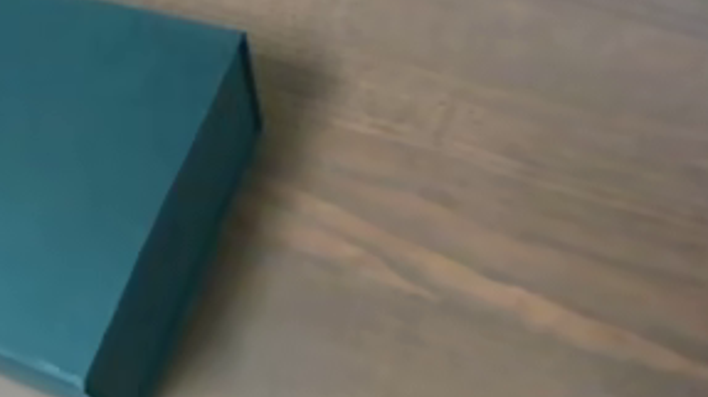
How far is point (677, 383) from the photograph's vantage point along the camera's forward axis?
39.0cm

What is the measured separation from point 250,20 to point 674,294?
0.896 feet

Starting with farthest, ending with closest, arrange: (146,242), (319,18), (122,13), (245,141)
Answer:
(319,18) > (245,141) > (122,13) > (146,242)

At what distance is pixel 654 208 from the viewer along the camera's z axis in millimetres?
429

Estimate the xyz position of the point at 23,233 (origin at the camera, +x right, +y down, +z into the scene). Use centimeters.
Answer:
(-14.3, 1.4, 33.0)

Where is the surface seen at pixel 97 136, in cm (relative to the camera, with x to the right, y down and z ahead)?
(-11.6, -2.8, 35.1)

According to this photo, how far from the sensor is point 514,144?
44.6 cm

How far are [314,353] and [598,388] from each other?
0.13 metres

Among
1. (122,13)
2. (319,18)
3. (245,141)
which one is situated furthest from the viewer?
(319,18)

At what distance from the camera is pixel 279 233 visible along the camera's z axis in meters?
0.42

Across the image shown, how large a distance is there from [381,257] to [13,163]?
18.8cm

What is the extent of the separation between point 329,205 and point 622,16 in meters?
0.20

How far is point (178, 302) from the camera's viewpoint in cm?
39.1

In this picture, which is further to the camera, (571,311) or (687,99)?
(687,99)

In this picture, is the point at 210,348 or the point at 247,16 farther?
the point at 247,16

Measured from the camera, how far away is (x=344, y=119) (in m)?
0.46

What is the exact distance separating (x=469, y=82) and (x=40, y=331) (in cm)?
27.0

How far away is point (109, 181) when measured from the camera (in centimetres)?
34.0

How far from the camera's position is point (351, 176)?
43.9cm

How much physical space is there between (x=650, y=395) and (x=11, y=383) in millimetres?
310

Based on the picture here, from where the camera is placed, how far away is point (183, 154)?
34.7 centimetres

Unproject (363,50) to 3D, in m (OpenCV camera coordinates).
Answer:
(0.003, -0.084, 0.475)

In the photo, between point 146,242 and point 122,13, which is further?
point 122,13
